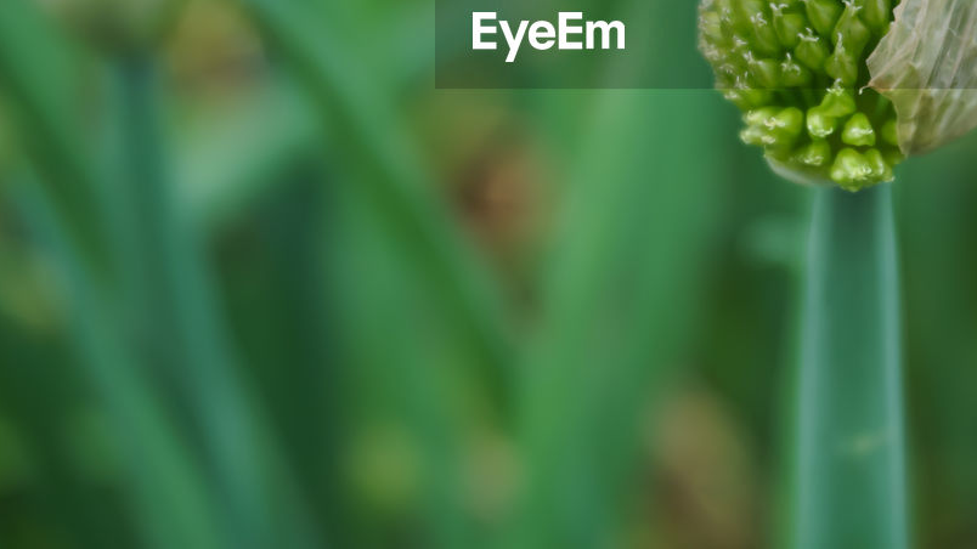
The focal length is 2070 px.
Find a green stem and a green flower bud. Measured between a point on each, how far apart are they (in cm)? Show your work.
Green stem: pixel (851, 378), depth ≈ 19.4 cm
Green flower bud: pixel (863, 7), depth ≈ 18.3 cm
Offset in the image plane ≈ 3.5 cm
Depth offset = 19.4 - 18.3 = 1.1 cm
Distance = √(offset in the image plane² + depth offset²) = √(3.5² + 1.1²) = 3.7 cm
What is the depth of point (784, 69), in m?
0.19
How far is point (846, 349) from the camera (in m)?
0.19
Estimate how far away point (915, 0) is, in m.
0.18
